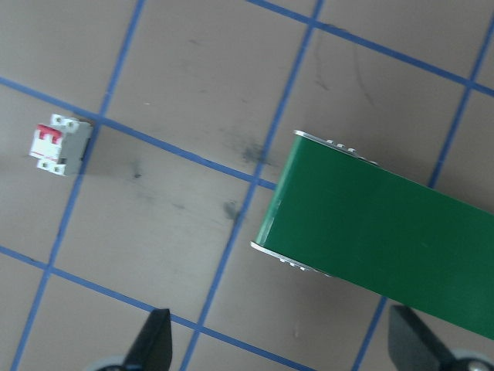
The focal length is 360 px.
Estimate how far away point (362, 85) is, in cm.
51.5
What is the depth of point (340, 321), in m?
0.533
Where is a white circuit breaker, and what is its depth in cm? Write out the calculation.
Location: (60, 141)
Endpoints: (49, 171), (68, 117)
Size in pixels = √((68 − 49)² + (171 − 117)²) = 57 px
Physical size ≈ 7.7 cm
Distance from the camera = focal length × physical size ÷ size in pixels = 360 × 7.7 ÷ 57 = 48.6 cm
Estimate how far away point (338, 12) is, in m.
0.510
